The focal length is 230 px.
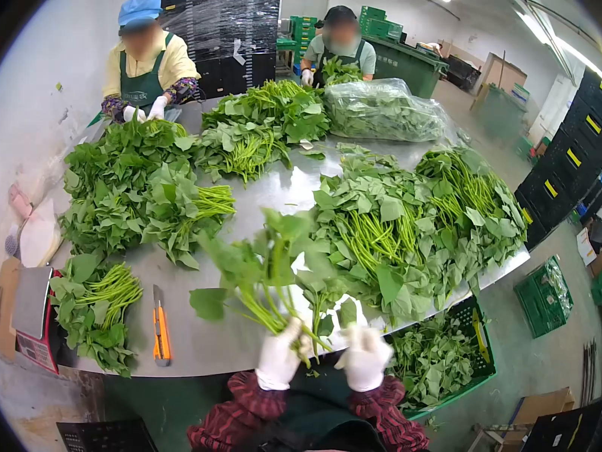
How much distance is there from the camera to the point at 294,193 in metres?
0.763

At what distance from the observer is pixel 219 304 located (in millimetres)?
345

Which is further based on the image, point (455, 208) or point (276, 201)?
point (276, 201)

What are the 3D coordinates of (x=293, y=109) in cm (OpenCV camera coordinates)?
(-2.8, -40.2, 72.8)

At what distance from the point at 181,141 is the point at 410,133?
930 mm

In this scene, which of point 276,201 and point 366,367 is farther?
point 276,201

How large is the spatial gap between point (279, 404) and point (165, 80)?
4.463 ft

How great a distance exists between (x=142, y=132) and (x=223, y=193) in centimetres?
35.9

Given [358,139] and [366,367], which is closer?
[366,367]

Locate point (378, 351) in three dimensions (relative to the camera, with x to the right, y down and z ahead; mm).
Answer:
(113, 184, 289)

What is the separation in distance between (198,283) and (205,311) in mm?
198

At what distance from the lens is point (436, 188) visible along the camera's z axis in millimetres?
537

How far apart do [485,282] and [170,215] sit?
930mm

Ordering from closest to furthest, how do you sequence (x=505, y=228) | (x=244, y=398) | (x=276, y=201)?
(x=244, y=398), (x=505, y=228), (x=276, y=201)

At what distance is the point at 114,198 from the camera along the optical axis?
1.690 ft

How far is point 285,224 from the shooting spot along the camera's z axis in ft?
1.178

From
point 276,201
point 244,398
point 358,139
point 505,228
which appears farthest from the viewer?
point 358,139

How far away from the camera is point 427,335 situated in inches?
28.51

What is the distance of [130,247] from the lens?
1.779 ft

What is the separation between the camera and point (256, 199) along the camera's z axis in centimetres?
71.3

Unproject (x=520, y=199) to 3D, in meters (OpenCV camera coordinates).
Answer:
(1.518, -0.216, 1.050)

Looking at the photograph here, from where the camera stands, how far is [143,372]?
36.8 cm

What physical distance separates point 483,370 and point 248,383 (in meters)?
0.996
